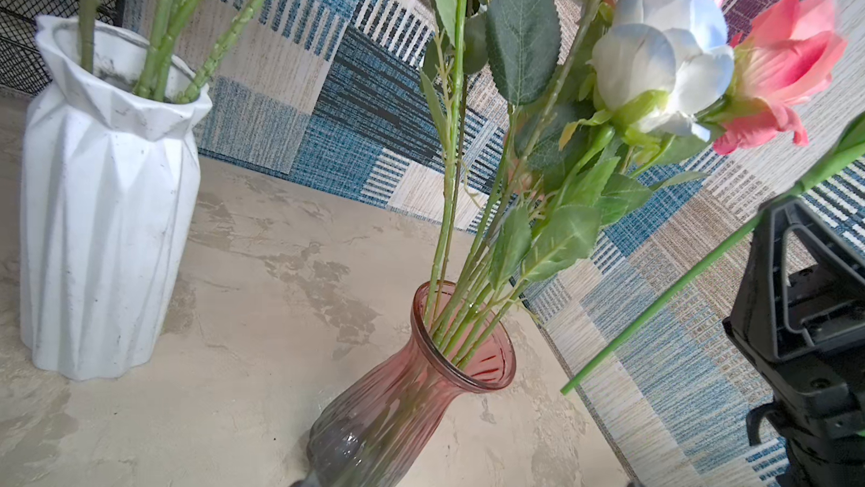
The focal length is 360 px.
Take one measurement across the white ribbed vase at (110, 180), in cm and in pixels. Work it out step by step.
Physical size: about 24.4 cm
Opposite edges: (87, 378), (128, 30)
Size in pixels = sqrt((128 - 87)^2 + (378 - 30)^2) = 350 px
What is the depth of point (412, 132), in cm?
70.9
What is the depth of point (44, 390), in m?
0.273
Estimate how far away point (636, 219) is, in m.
0.794
